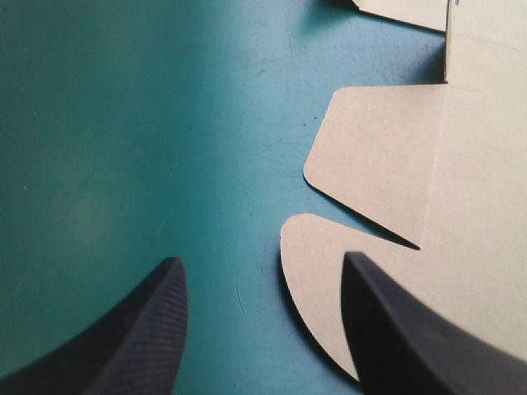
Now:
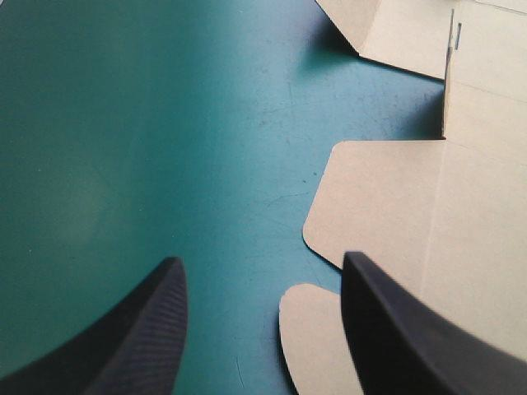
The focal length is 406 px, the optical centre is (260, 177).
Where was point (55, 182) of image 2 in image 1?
[52, 127]
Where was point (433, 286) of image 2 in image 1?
[437, 218]
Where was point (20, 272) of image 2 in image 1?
[17, 209]
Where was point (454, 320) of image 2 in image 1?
[460, 249]
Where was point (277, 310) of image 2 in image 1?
[278, 240]
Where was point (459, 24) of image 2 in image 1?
out of view
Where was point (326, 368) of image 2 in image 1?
[328, 293]
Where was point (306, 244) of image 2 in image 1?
[307, 182]
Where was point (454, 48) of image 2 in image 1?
[455, 4]
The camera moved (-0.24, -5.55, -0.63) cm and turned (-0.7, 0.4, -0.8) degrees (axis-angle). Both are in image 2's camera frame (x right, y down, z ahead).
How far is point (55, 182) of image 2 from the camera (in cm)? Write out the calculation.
Match in image 1: (52, 127)
Lens distortion: small
Corrected for the turn = (52, 127) rotated by (0.7, -0.4, 0.8) degrees = (49, 119)
Disparity in y = 119 - 182 = -63 px
Pixels from centre = 119 - 177 = -58 px
Depth = (focal length * move down - pixels from centre * move ahead) / disparity = (406 * (-5.55) - (-58) * (-0.63)) / (-63) = (-2253.3 - 36.54) / (-63) = -2289.84 / (-63) = 36.3 cm
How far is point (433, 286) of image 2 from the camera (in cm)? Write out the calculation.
Match in image 1: (437, 218)
Lens distortion: small
Corrected for the turn = (437, 218) rotated by (0.7, -0.4, 0.8) degrees = (433, 215)
Disparity in y = 215 - 286 = -71 px
Pixels from centre = 215 - 177 = 38 px
Depth = (focal length * move down - pixels from centre * move ahead) / disparity = (406 * (-5.55) - 38 * (-0.63)) / (-71) = (-2253.3 - (-23.94)) / (-71) = -2229.36 / (-71) = 31.4 cm
